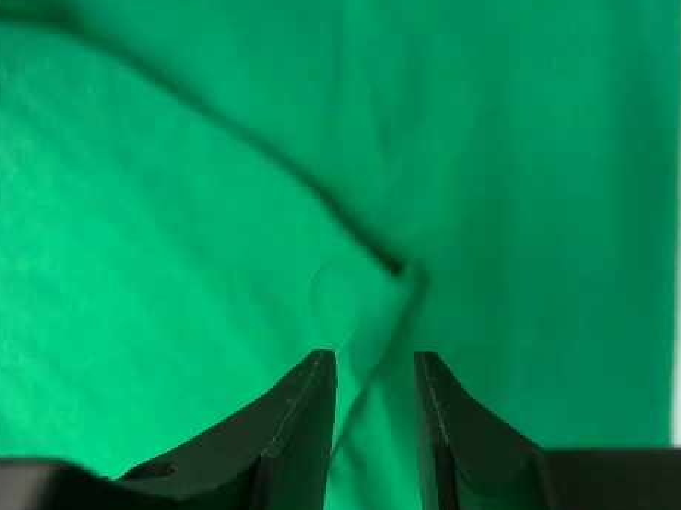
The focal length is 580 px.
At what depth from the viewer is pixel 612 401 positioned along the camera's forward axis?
0.15 m

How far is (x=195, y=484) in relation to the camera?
67mm

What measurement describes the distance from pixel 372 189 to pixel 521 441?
9.2 cm

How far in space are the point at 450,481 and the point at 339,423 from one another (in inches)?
5.31

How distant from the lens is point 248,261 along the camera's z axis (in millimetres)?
189

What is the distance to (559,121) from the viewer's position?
0.445 ft

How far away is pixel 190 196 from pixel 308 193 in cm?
4.3

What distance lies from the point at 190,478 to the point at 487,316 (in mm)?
108

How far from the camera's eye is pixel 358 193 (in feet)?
0.53

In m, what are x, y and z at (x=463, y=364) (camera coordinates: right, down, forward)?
(0.037, 0.033, 0.168)

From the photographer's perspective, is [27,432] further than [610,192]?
Yes

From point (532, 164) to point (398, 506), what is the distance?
0.13 meters

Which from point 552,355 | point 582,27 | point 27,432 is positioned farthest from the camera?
point 27,432

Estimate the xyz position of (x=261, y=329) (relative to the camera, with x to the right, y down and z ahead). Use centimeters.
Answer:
(-2.6, 2.5, 19.7)

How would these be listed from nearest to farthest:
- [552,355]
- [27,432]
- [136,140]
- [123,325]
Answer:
[552,355]
[136,140]
[123,325]
[27,432]

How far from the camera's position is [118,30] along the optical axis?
0.577 ft

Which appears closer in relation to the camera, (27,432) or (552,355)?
(552,355)

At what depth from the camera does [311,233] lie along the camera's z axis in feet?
0.57

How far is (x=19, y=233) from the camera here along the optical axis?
0.23 meters

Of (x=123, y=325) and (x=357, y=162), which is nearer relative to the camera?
(x=357, y=162)

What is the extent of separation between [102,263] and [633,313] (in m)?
0.18

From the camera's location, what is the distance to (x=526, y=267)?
0.15 m

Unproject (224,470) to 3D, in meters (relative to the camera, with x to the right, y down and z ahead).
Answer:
(-0.015, 0.028, 0.074)
